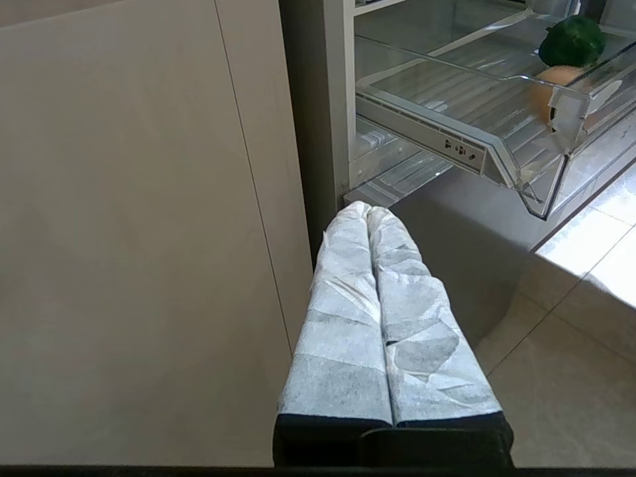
depth difference (the spot at column 218, row 265 farther than the spot at column 6, row 191): 19.1 centimeters.
closer one (the spot at column 419, row 86, the spot at column 132, row 113): The spot at column 132, row 113.
viewer distance to the spot at column 543, row 268: 146.1 centimeters.
the spot at column 159, row 420 depth (from camera): 61.4 centimeters.
